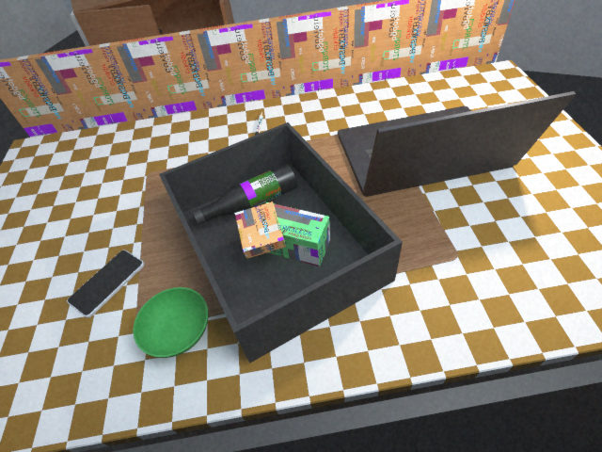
Measured in 3D, the distance from the box at (260, 230) to the bottle at (249, 194) is 15.5 centimetres.
Looking through the camera, the laptop at (446, 143) is about 73.1 centimetres away.
The z-distance from the camera to the bottle at (249, 194) is 82.2 centimetres.
Looking at the box at (260, 230) and the spot at (276, 27), the one further back is the spot at (276, 27).
Given the spot at (288, 150) and the spot at (146, 100), the farther one from the lens is the spot at (146, 100).
